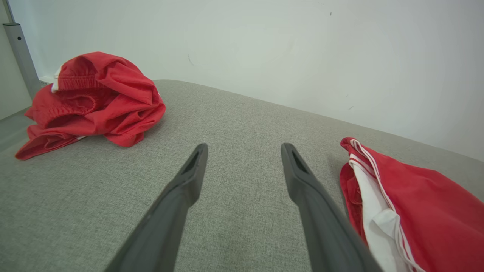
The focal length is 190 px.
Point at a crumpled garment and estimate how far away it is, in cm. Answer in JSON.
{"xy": [94, 98], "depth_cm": 23.5}
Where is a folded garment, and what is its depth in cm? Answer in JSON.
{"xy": [423, 196], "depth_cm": 19.9}
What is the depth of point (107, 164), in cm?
20.8
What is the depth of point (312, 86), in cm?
58.2
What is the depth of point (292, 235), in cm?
17.8
